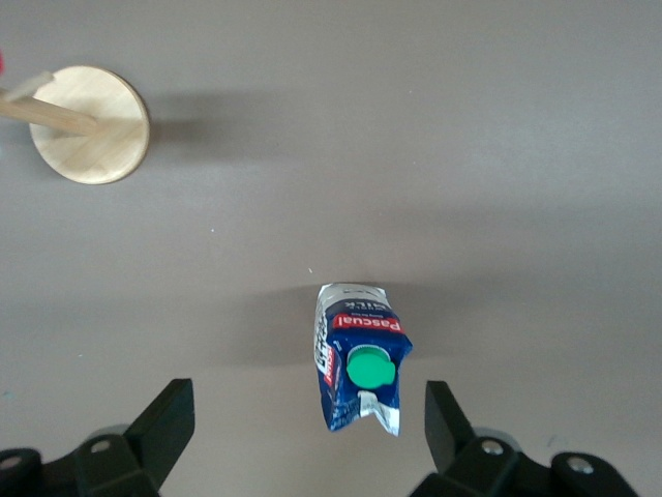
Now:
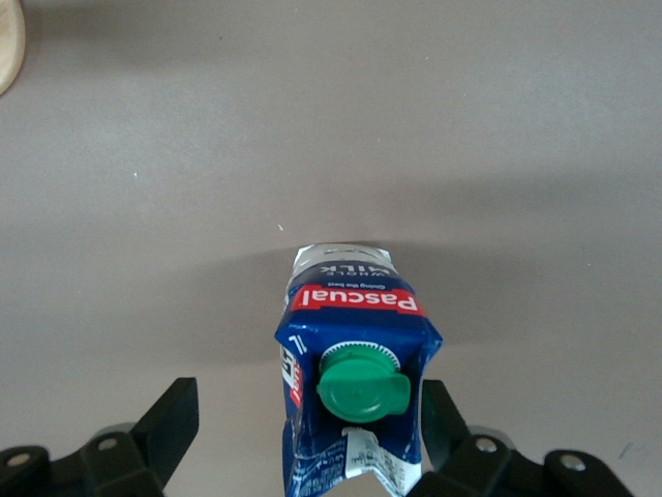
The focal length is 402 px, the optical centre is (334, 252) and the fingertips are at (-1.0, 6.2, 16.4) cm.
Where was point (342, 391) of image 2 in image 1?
[359, 371]
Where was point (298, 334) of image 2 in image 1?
[337, 340]
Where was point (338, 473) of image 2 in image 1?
[356, 414]
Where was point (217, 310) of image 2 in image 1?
[263, 326]
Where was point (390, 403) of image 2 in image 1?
[384, 377]
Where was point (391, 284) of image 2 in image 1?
[386, 314]
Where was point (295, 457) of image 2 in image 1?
[333, 404]
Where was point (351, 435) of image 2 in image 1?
[362, 395]
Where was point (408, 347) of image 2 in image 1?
[394, 349]
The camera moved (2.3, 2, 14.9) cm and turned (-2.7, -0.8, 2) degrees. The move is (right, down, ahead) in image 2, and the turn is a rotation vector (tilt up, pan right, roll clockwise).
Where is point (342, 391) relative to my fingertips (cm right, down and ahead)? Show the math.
Match in image 1: (359, 371)
Lens distortion: small
Corrected for the turn = (359, 371) rotated by (2.7, 0.8, -2) degrees = (368, 350)
Disparity in y = 350 - 391 = -41 px
Pixels from centre = 350 - 252 = 98 px
Depth = (focal length * move down - pixels from centre * move ahead) / disparity = (402 * 2 - 98 * 14.9) / (-41) = (804 - 1460.2) / (-41) = -656.2 / (-41) = 16.0 cm
Right of the camera = (x - centre x) * depth / focal length = (342 - 334) * 16.0 / 402 = 0.3 cm
Down from the camera = (y - centre y) * depth / focal length = (391 - 252) * 16.0 / 402 = 5.5 cm
From the fingertips = (right, down, depth) - fingertips = (0.3, 5.5, 16.0) - (-1.0, 6.2, 16.4) = (1.3, -0.7, -0.4) cm
Between the fingers? yes
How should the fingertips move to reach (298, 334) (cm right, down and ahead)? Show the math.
Match in image 1: (337, 340)
Lens distortion: small
Corrected for the turn = (337, 340) rotated by (2.7, 0.8, -2) degrees = (345, 320)
Disparity in x = 345 - 298 = 47 px
Pixels from centre = 345 - 334 = 11 px
Depth = (focal length * move right - pixels from centre * move ahead) / disparity = (402 * 2.3 - 11 * 14.9) / 47 = (924.6 - 163.9) / 47 = 760.7 / 47 = 16.2 cm
Right of the camera = (x - centre x) * depth / focal length = (298 - 334) * 16.2 / 402 = -1.5 cm
Down from the camera = (y - centre y) * depth / focal length = (334 - 252) * 16.2 / 402 = 3.3 cm
From the fingertips = (right, down, depth) - fingertips = (-1.5, 3.3, 16.2) - (-1.0, 6.2, 16.4) = (-0.5, -2.9, -0.2) cm
Between the fingers? no
